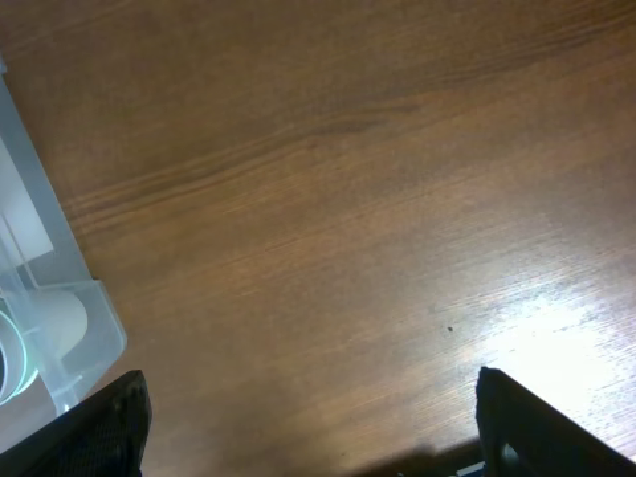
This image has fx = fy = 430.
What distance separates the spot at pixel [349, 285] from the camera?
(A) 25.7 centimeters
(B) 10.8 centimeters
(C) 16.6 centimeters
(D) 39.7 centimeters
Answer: (D)
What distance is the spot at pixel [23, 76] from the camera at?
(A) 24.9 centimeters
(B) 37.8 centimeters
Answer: (B)
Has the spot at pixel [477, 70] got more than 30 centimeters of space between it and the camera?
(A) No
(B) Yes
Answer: (B)
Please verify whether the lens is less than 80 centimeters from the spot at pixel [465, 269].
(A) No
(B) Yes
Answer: (B)
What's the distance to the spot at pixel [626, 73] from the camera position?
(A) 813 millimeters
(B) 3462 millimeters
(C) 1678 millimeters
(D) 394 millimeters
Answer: (D)
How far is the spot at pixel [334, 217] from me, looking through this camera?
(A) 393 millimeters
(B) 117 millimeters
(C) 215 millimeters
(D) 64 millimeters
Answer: (A)
